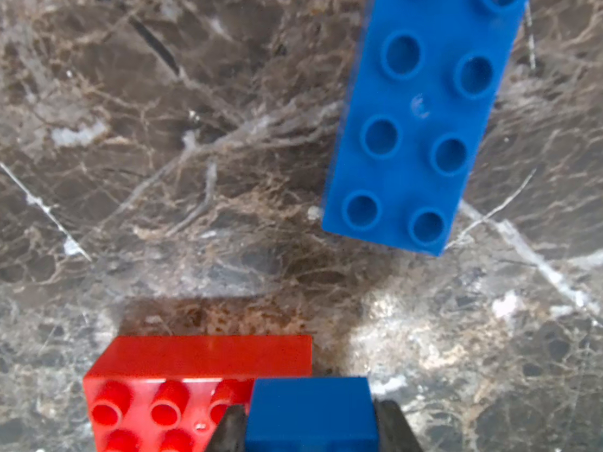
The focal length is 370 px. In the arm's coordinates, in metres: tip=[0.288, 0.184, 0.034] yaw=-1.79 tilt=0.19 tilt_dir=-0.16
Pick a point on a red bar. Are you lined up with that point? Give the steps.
Red bar: at (155, 400)
Spot straight below the gripper: (314, 423)
Gap right in the image ~ -0.044 m
Gap up in the image ~ 0.003 m
Image right, in the arm's axes = (cos(yaw), sin(yaw)) = (cos(-1.79), sin(-1.79)) = (-0.217, -0.976)
Image up, in the arm's axes = (-sin(yaw), cos(yaw)) = (0.976, -0.217)
Move = gap right * image right + gap up * image up = -0.044 * (-0.217, -0.976) + 0.003 * (0.976, -0.217) = (0.012, 0.042) m
Target = tip + move = (0.288, 0.184) + (0.012, 0.042) = (0.300, 0.226) m
Length of the move = sqrt(0.012**2 + 0.042**2) = 0.044 m
Lined up (within 0.02 m)? 0.044 >= 0.02, so no
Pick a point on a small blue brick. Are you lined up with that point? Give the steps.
Small blue brick: at (310, 416)
Spot straight below the gripper: (314, 423)
Gap right in the image ~ -0.001 m
Gap up in the image ~ 0.008 m
Image right, in the arm's axes = (cos(yaw), sin(yaw)) = (cos(-1.79), sin(-1.79)) = (-0.217, -0.976)
Image up, in the arm's axes = (-sin(yaw), cos(yaw)) = (0.976, -0.217)
Move = gap right * image right + gap up * image up = -0.001 * (-0.217, -0.976) + 0.008 * (0.976, -0.217) = (0.008, -0.001) m
Target = tip + move = (0.288, 0.184) + (0.008, -0.001) = (0.296, 0.183) m
Length of the move = sqrt(0.008**2 + (-0.001)**2) = 0.008 m
Lined up (within 0.02 m)? 0.008 < 0.02, so yes
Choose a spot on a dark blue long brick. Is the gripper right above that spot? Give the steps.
Dark blue long brick: at (429, 82)
Spot straight below the gripper: (314, 423)
Gap right in the image ~ 0.025 m
Gap up in the image ~ 0.079 m
Image right, in the arm's axes = (cos(yaw), sin(yaw)) = (cos(-1.79), sin(-1.79)) = (-0.217, -0.976)
Image up, in the arm's axes = (-sin(yaw), cos(yaw)) = (0.976, -0.217)
Move = gap right * image right + gap up * image up = 0.025 * (-0.217, -0.976) + 0.079 * (0.976, -0.217) = (0.072, -0.042) m
Target = tip + move = (0.288, 0.184) + (0.072, -0.042) = (0.360, 0.142) m
Length of the move = sqrt(0.072**2 + (-0.042)**2) = 0.083 m
Lined up (within 0.02 m)? 0.083 >= 0.02, so no
